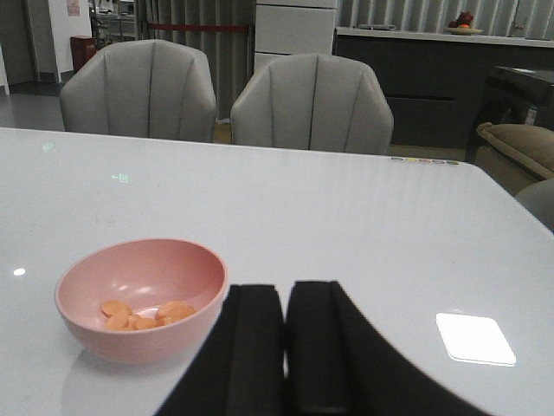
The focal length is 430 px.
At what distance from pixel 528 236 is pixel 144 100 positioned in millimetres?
1176

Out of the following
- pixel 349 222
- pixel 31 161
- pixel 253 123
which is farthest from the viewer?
pixel 253 123

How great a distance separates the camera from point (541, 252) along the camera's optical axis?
0.55 meters

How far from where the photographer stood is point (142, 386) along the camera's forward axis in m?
0.32

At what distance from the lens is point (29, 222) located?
551 millimetres

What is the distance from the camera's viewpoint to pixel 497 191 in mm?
747

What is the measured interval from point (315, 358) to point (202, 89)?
4.192 ft

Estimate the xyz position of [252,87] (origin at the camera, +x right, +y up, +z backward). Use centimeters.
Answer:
(-6.6, 32.6, -126.4)

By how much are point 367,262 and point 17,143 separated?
2.386ft

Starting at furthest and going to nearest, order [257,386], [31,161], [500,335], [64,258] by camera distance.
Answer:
[31,161] > [64,258] > [500,335] > [257,386]

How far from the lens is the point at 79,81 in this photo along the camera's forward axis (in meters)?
1.30

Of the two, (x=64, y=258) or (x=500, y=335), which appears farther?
(x=64, y=258)

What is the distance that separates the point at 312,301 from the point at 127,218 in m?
0.52

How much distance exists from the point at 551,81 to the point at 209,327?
5.782 feet

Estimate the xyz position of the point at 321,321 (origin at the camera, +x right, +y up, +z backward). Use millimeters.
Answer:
(11, -28, -98)

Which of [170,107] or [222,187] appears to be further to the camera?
[170,107]

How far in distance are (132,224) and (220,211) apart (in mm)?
122

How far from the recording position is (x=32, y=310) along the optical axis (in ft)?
1.29

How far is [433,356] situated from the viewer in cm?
36.9

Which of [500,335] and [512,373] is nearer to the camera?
[512,373]

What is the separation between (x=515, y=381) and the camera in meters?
0.35

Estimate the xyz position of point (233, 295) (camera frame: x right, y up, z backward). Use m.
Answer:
(-0.011, -0.025, -0.108)

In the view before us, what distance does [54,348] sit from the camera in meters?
0.35
